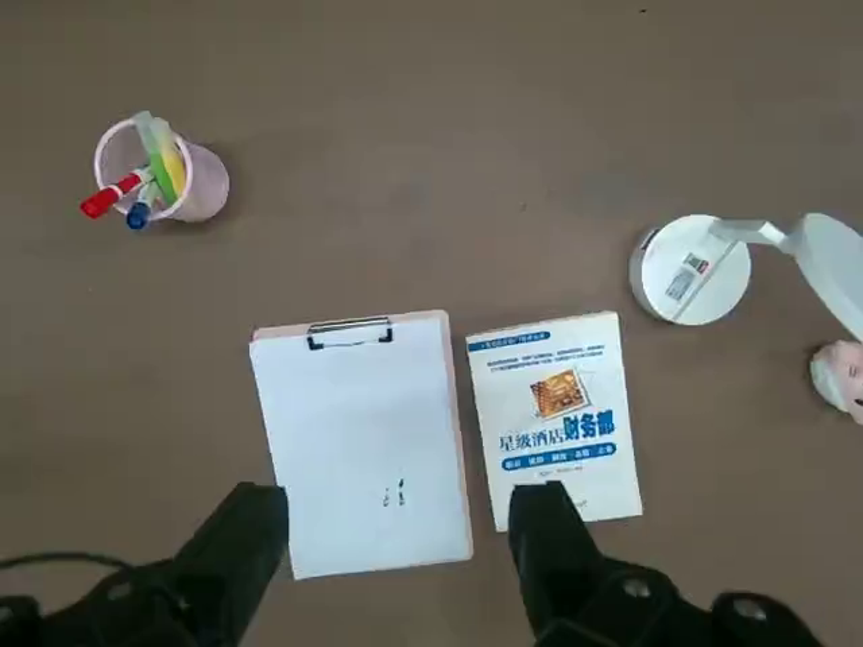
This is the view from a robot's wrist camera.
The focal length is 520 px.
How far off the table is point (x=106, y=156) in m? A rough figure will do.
around 0.10 m
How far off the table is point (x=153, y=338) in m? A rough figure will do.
around 0.00 m
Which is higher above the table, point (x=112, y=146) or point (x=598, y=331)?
point (x=112, y=146)
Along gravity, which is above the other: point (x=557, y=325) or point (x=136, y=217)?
point (x=136, y=217)
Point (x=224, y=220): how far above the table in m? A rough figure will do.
around 0.00 m
